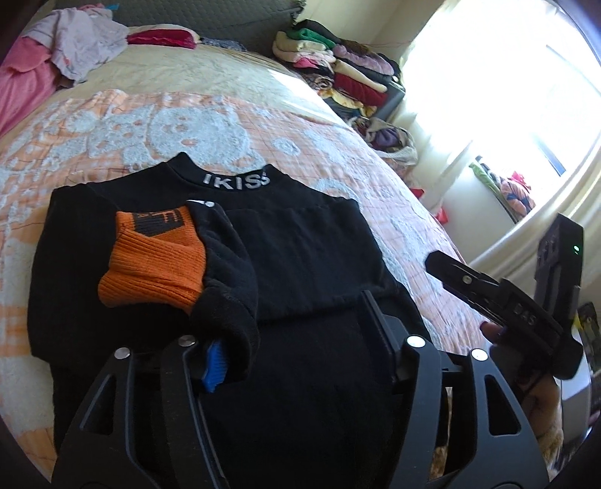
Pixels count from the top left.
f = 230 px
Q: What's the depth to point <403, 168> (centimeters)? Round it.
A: Roughly 143 centimeters from the viewpoint.
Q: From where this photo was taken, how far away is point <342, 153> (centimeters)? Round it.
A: That's 56 centimeters.
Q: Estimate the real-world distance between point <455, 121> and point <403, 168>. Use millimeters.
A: Looks like 568 millimeters.
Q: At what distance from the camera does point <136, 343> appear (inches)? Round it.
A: Point <136, 343> sits about 5 inches away.
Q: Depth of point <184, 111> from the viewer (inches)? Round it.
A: 14 inches or so.
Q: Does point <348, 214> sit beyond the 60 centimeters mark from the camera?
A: no
